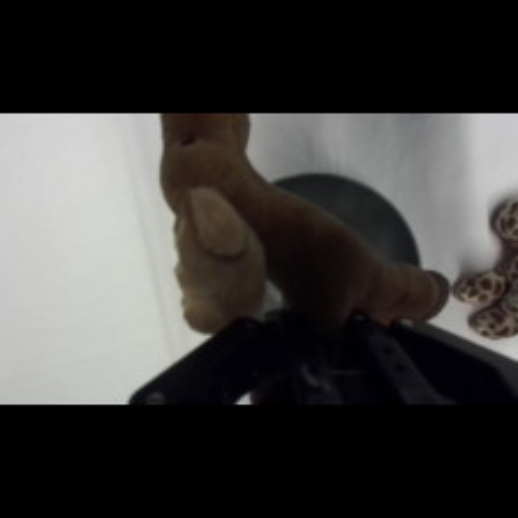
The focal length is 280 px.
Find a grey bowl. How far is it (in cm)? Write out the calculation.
Location: (375, 220)
Edges: (306, 174), (417, 250)
Size in pixels = sqrt((417 - 306)^2 + (250 - 174)^2) = 135 px
True size: about 10.3 cm
Distance from the camera = focal length * true size / size in pixels = 280 * 10.3 / 135 = 21.4 cm
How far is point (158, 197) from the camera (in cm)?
29.2
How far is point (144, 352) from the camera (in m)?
0.32
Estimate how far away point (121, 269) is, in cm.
30.9
